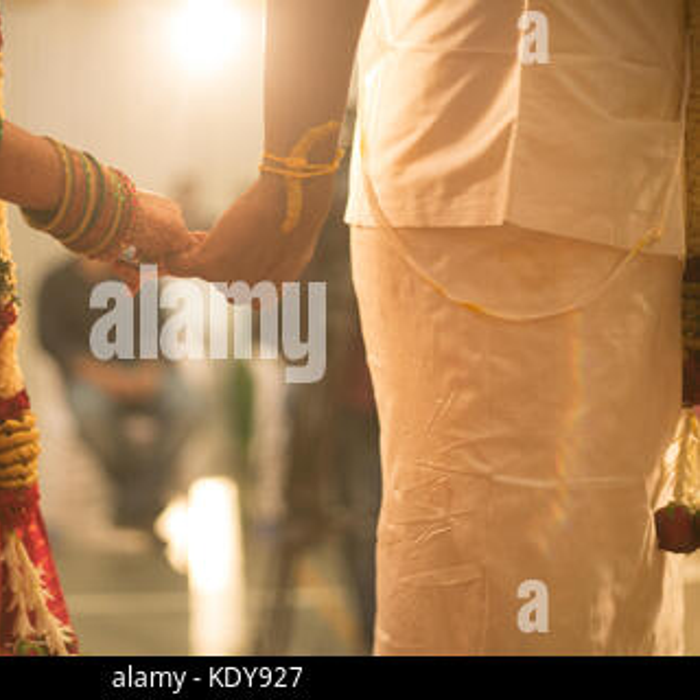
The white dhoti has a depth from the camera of 6.3 feet.
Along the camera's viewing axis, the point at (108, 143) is 7.0 feet out.
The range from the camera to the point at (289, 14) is 6.7 feet.
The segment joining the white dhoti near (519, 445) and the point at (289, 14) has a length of 2.1 feet.
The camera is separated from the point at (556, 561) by 6.3 feet.
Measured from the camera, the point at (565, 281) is 6.2 feet away.
